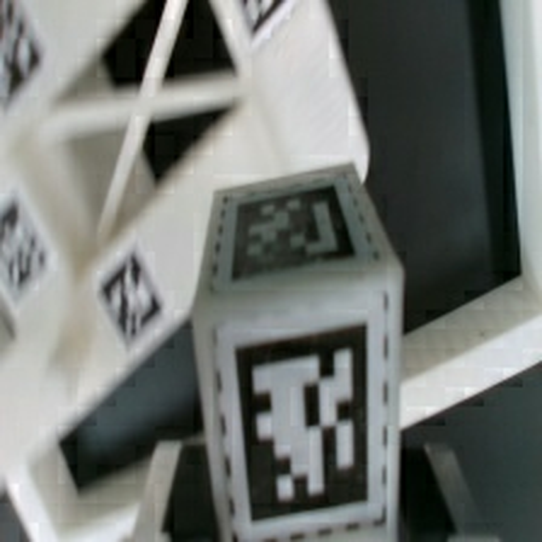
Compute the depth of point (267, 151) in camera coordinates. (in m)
~0.153 m.
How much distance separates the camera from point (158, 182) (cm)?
~25.3 cm.
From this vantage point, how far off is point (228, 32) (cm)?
~14.6 cm.
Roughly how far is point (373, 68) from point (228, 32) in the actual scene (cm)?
~11.9 cm.
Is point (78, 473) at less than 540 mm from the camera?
Yes.
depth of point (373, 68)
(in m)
~0.235 m.
